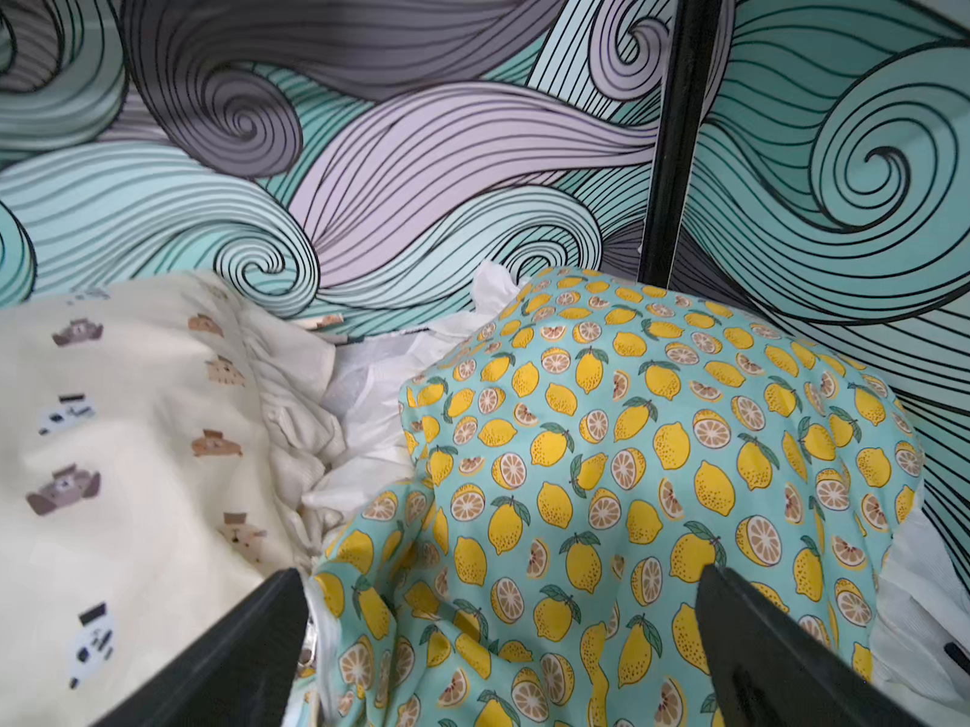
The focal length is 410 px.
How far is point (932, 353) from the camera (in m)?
0.262
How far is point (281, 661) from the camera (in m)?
0.089
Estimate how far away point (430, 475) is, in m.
0.276
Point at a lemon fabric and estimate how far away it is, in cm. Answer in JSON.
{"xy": [656, 471], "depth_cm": 22.5}
